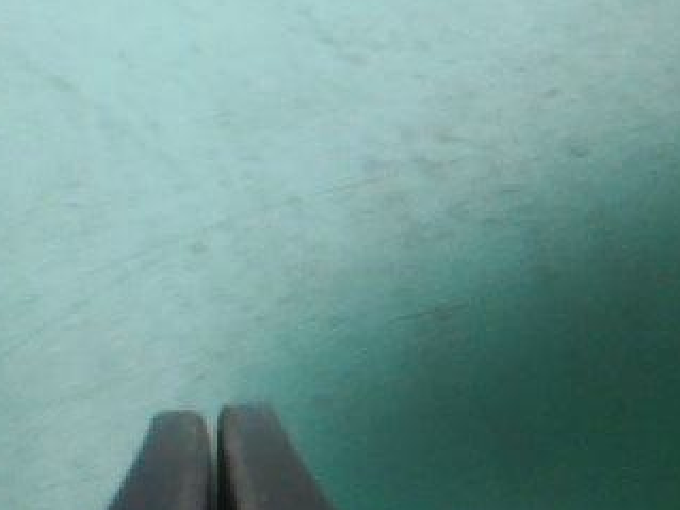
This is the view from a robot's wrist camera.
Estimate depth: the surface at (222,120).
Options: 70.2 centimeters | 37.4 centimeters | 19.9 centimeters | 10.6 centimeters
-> 37.4 centimeters
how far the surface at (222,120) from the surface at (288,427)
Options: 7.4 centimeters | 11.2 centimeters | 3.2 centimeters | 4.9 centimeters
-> 11.2 centimeters
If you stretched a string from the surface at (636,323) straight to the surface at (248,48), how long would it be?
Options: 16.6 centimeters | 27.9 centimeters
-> 16.6 centimeters
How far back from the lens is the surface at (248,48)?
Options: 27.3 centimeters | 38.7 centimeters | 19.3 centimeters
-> 38.7 centimeters
